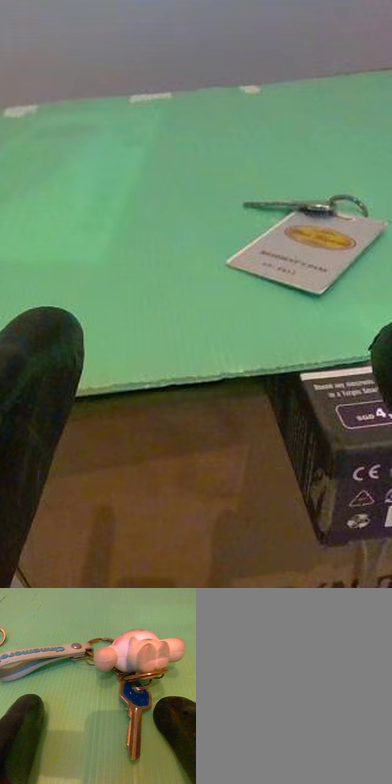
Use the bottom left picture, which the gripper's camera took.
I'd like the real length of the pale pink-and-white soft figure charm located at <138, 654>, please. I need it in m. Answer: Roughly 0.05 metres
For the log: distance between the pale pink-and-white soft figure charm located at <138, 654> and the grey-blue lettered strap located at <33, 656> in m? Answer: Roughly 0.06 metres
